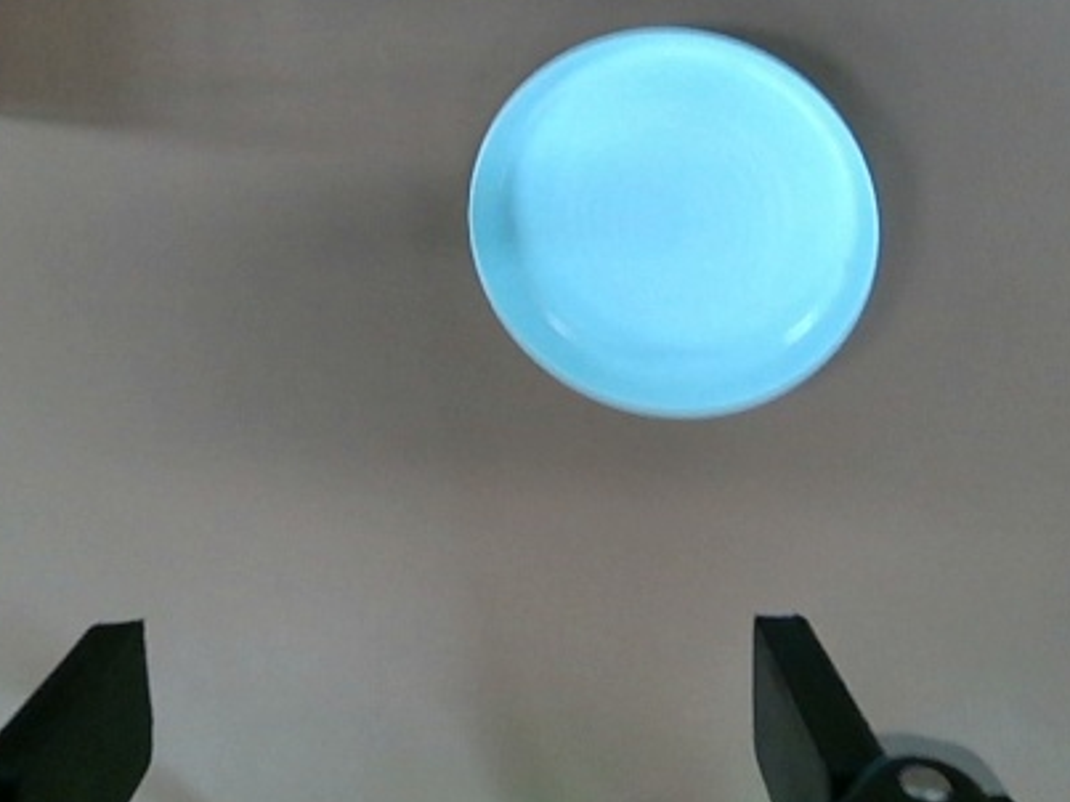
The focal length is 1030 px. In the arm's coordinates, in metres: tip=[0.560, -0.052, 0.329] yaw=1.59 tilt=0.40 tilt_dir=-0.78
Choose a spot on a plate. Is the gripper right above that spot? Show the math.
Plate: pixel (675, 203)
Going straight down, the gripper lands at: (704, 120)
Offset right in the picture ≈ -0.011 m
Offset up in the picture ≈ -0.040 m
Picture right, in the arm's axes = (cos(yaw), sin(yaw)) = (cos(1.59), sin(1.59)) = (-0.019, 1.000)
Picture up, in the arm's axes = (-sin(yaw), cos(yaw)) = (-1.000, -0.019)
Move = offset right · picture right + offset up · picture up = -0.011 · (-0.019, 1.000) + (-0.040) · (-1.000, -0.019) = (0.040, -0.010) m
Goal = tip + move = (0.560, -0.052) + (0.040, -0.010) = (0.600, -0.062) m
Length of the move = √(0.040² + (-0.010)²) = 0.041 m
Lined up (within 0.02 m)? 0.041 ≥ 0.02, so no
